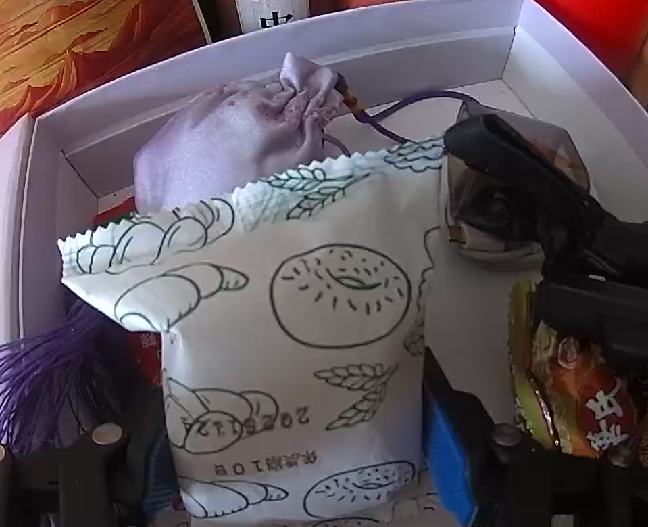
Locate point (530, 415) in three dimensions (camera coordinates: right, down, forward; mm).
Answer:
(59, 44, 102)

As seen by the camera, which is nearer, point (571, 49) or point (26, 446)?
point (26, 446)

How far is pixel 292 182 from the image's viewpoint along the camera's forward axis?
87 mm

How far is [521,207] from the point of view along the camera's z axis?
0.409ft

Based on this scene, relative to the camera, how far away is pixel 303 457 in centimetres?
7.8

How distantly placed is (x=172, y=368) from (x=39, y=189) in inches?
3.67

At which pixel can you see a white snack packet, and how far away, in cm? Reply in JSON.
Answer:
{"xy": [273, 339], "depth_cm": 7.8}

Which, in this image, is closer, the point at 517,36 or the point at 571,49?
the point at 571,49

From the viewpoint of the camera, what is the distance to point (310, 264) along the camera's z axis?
0.264ft

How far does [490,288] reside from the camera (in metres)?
0.148

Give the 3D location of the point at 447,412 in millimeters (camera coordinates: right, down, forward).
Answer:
(28, 33, 86)

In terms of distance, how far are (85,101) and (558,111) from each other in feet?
0.671

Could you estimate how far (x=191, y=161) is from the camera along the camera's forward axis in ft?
0.357

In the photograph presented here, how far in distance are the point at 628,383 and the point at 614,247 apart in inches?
1.44

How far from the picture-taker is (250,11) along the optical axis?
0.157 m

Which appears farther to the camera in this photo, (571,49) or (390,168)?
(571,49)

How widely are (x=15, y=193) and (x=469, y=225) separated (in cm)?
15.6

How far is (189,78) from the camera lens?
0.140m

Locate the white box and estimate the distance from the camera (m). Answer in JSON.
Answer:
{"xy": [449, 31], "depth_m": 0.159}
